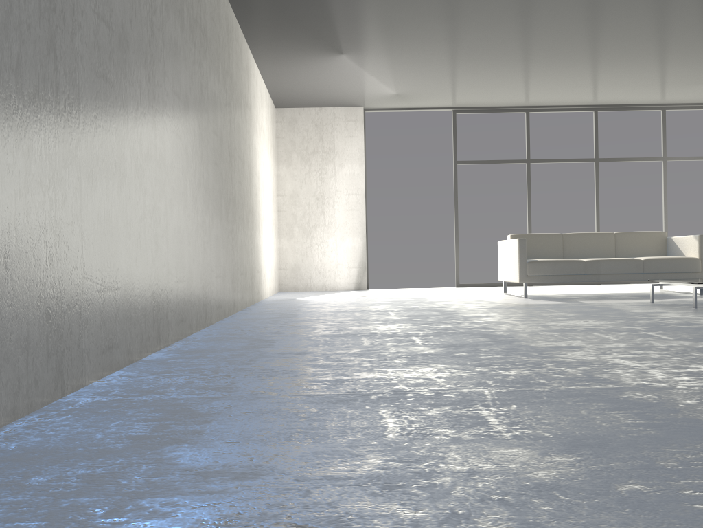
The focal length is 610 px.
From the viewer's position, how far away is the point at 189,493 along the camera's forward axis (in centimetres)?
107

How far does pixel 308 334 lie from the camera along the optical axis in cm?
337

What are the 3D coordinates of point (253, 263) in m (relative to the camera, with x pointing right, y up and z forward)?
(-0.96, 0.00, 5.95)

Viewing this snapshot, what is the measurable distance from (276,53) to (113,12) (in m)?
3.95

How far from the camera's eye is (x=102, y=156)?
2.22 metres

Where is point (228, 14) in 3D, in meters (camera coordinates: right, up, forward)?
(-0.98, 2.00, 4.87)

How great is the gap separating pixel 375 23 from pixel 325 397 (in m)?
4.41

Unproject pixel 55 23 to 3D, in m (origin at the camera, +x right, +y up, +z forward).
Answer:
(-0.91, 0.74, 1.87)

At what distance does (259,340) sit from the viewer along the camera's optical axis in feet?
10.3

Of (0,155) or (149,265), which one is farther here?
(149,265)

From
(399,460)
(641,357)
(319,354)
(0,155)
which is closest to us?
(399,460)

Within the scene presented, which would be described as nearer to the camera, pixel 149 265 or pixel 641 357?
pixel 641 357

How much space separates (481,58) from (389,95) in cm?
164

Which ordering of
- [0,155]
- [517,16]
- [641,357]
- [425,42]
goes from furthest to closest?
[425,42], [517,16], [641,357], [0,155]

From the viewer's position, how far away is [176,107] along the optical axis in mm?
3248

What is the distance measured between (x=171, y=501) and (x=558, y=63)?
21.9ft

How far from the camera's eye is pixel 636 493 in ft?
3.36

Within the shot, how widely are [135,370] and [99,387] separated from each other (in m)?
0.32

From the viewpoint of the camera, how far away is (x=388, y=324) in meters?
3.83

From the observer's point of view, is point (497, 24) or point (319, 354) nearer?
point (319, 354)

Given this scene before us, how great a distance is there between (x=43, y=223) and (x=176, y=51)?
1.80 metres

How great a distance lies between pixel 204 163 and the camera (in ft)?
12.7

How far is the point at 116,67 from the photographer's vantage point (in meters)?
2.38
